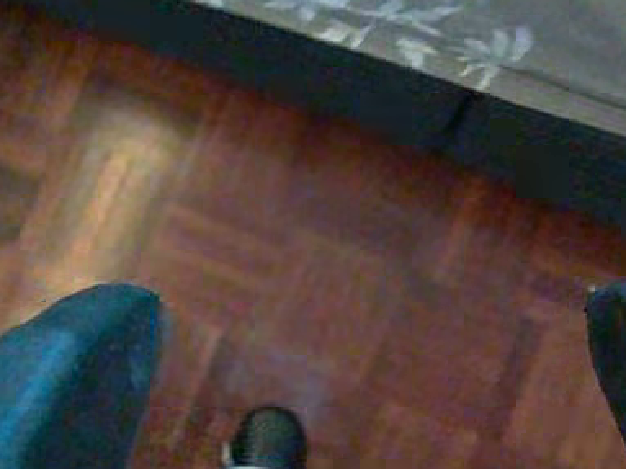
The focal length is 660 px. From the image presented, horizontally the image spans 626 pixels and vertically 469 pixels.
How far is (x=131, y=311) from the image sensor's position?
0.091 meters

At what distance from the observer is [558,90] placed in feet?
1.368

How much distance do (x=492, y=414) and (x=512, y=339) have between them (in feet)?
0.257

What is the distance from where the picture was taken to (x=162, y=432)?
25.41 inches

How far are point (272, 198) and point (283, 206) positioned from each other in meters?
0.014

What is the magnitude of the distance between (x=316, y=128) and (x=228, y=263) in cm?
16.1

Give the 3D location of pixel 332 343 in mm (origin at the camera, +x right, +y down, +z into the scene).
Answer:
(19, 110, 645)

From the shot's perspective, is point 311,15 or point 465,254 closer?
point 311,15

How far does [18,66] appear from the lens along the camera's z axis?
0.676 m

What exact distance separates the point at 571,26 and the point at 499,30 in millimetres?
45

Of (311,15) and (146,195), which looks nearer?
(311,15)

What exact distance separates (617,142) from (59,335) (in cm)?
46.6

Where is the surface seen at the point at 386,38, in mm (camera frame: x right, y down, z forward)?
(50, -132, 443)

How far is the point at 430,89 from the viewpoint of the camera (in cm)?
53.3

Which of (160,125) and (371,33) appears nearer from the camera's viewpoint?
(371,33)

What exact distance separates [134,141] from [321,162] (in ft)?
0.614

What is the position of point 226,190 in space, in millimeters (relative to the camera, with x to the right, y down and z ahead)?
(-85, -43, 653)

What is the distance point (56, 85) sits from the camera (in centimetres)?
67.4

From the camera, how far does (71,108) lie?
0.671 meters

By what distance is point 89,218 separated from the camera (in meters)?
0.660

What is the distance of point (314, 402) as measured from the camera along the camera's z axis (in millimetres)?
646
